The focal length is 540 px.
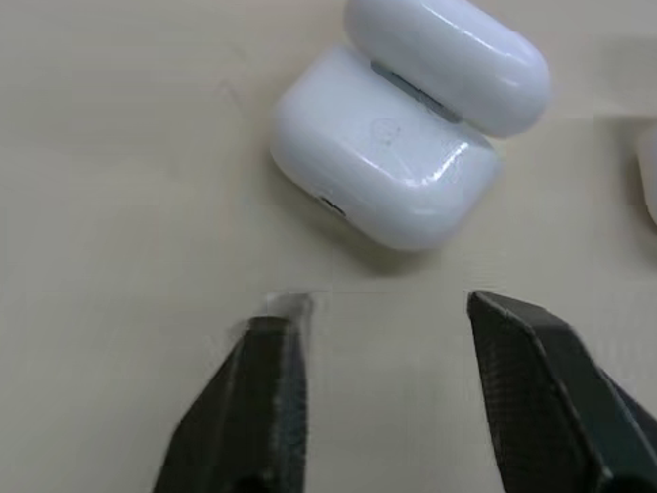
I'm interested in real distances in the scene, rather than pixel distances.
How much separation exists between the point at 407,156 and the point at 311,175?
0.87 inches

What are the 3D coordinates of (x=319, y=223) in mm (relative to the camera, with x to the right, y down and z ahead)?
(-2, -6, 133)

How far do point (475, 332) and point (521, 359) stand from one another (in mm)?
22

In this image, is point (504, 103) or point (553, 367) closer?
point (553, 367)

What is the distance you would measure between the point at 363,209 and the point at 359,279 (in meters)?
0.017

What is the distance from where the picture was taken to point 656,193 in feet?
0.425

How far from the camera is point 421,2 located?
0.118 meters

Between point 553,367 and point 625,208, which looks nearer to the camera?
point 553,367

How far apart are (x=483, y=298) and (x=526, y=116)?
0.155 feet

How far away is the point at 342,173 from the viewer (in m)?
0.119

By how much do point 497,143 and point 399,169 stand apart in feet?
0.130

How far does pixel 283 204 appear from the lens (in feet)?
0.443

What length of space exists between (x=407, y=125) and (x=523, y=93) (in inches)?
1.00

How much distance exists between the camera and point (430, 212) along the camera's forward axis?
11.8cm

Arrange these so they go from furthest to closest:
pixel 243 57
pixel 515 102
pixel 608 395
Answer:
pixel 243 57 → pixel 515 102 → pixel 608 395

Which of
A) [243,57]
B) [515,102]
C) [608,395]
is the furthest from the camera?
[243,57]

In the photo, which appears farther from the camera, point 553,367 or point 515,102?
point 515,102

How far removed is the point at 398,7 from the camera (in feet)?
0.389

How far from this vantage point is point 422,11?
0.117 metres

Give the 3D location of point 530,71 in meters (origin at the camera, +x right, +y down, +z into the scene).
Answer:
(0.043, -0.037, 0.115)

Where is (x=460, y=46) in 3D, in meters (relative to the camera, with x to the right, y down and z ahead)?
(0.028, -0.043, 0.116)

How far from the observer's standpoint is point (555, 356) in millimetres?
69

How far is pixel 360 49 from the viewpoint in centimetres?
13.0
